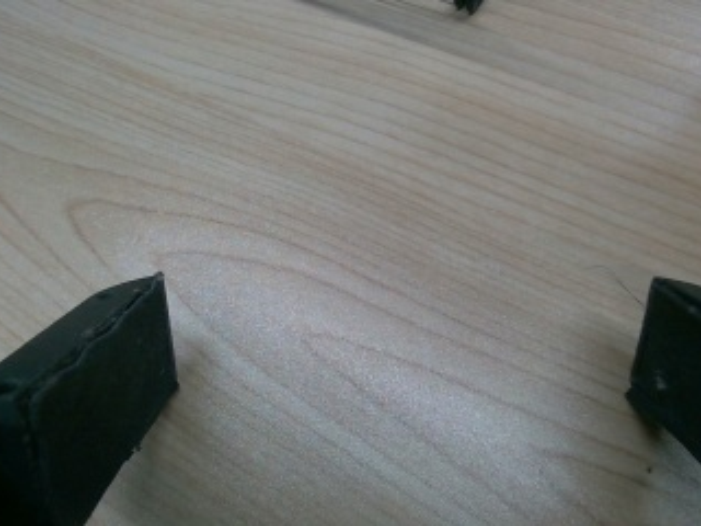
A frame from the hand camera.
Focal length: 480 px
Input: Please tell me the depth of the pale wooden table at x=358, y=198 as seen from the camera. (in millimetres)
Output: About 116 mm.
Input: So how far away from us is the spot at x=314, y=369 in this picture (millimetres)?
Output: About 97 mm.
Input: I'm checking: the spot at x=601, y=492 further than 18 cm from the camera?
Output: Nope.
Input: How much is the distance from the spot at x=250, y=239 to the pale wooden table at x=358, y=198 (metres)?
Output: About 0.027 m.
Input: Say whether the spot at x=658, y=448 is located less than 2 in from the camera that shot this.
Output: Nope.
